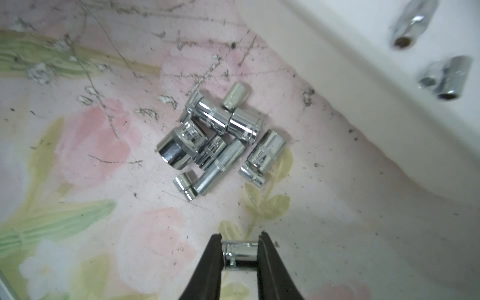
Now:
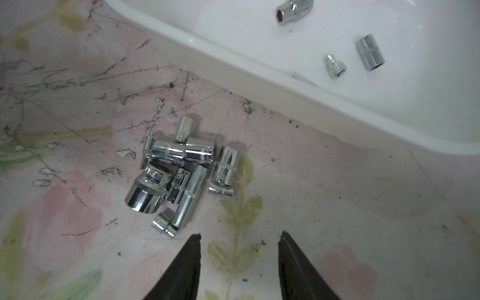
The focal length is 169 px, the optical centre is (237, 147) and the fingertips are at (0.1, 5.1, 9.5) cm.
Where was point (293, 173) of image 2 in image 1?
[333, 187]
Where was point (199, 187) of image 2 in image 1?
[230, 163]
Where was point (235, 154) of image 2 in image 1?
[281, 143]
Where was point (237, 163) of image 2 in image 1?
[279, 153]
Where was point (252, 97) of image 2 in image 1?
[320, 89]
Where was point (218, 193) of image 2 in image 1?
[249, 177]
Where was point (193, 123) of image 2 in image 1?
[245, 93]
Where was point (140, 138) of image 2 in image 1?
[186, 90]
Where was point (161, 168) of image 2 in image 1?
[199, 129]
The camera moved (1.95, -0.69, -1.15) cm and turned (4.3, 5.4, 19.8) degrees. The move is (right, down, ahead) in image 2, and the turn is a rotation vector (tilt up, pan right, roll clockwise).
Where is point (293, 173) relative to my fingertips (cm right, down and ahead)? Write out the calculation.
In image 1: (333, 187)
Lens distortion: small
With the camera's turn undone = (333, 187) rotated by (-4.3, -5.4, -19.8) degrees = (324, 167)
Shift in x = 324 − 293 = 31 px
Pixels from centre = 324 − 237 = 87 px
Depth = (focal length × move right − pixels from centre × move ahead) ÷ shift = (169 × 1.95 − 87 × (-1.15)) ÷ 31 = (329.55 − (-100.05)) ÷ 31 = 429.6 ÷ 31 = 13.9 cm
Right of the camera = (x − centre x) × depth ÷ focal length = (293 − 237) × 13.9 ÷ 169 = 4.6 cm
Down from the camera = (y − centre y) × depth ÷ focal length = (173 − 147) × 13.9 ÷ 169 = 2.1 cm
Offset = (right, down, depth) − fingertips = (4.6, 2.1, 13.9) − (0.1, 5.1, 9.5) = (4.5, -3.0, 4.4) cm
Between the fingers? no
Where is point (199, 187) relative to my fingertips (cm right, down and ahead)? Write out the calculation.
In image 1: (230, 163)
Lens distortion: small
With the camera's turn undone = (230, 163) rotated by (-4.3, -5.4, -19.8) degrees = (222, 180)
Shift in x = 222 − 199 = 23 px
Pixels from centre = 222 − 237 = -15 px
Depth = (focal length × move right − pixels from centre × move ahead) ÷ shift = (169 × 1.95 − (-15) × (-1.15)) ÷ 23 = (329.55 − 17.25) ÷ 23 = 312.3 ÷ 23 = 13.6 cm
Right of the camera ≈ -3.1 cm
Down from the camera ≈ 3.0 cm
Offset = (right, down, depth) − fingertips = (-3.1, 3.0, 13.6) − (0.1, 5.1, 9.5) = (-3.2, -2.1, 4.1) cm
Between the fingers? no
